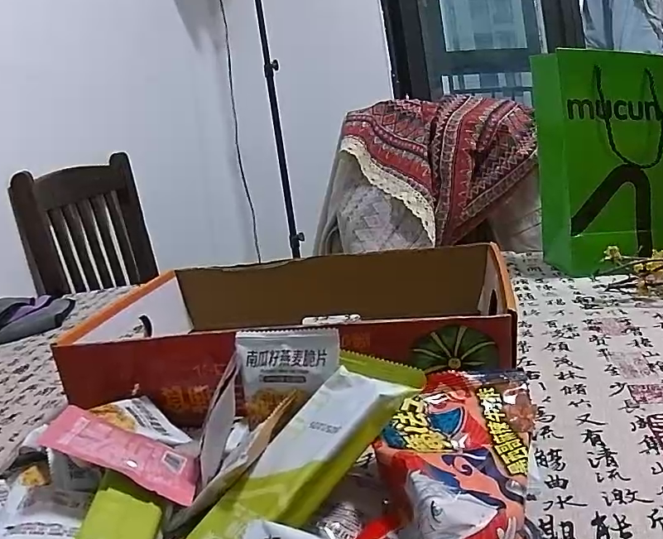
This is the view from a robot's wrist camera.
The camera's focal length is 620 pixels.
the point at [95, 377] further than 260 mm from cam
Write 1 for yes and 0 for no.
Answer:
1
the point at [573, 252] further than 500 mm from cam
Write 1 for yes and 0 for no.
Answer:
1
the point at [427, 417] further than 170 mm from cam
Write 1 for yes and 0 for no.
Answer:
1
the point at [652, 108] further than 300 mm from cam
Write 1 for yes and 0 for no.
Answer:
1
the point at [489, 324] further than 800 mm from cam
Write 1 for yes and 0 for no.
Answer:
0
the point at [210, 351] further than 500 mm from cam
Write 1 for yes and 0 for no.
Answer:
0
